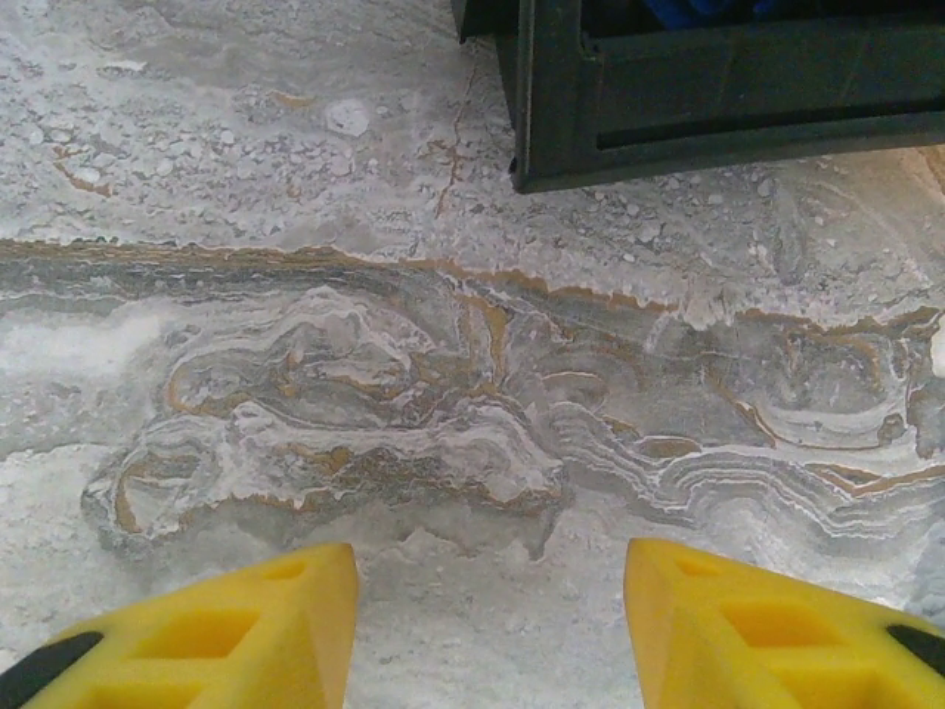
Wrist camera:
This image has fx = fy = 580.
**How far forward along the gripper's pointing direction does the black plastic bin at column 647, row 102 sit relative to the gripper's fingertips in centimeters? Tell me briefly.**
Looks like 5.7 centimeters.

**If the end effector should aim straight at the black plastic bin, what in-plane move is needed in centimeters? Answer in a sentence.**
Shift it 3.1 centimeters right and 6.8 centimeters up.

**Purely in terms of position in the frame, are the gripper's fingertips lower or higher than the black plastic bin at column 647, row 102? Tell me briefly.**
The gripper's fingertips are lower in the frame.

